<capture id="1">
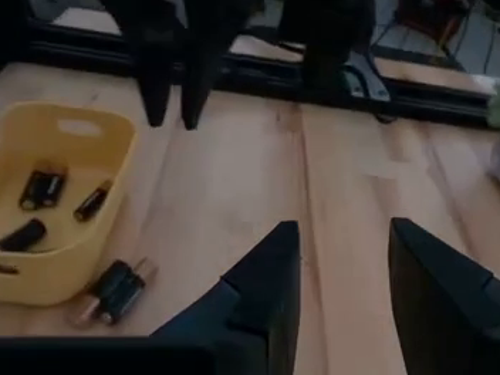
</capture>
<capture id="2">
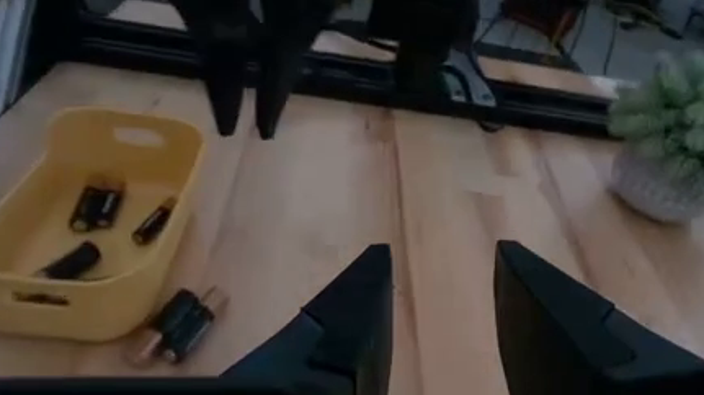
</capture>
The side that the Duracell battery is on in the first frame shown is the left.
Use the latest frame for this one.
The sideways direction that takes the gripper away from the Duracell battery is right.
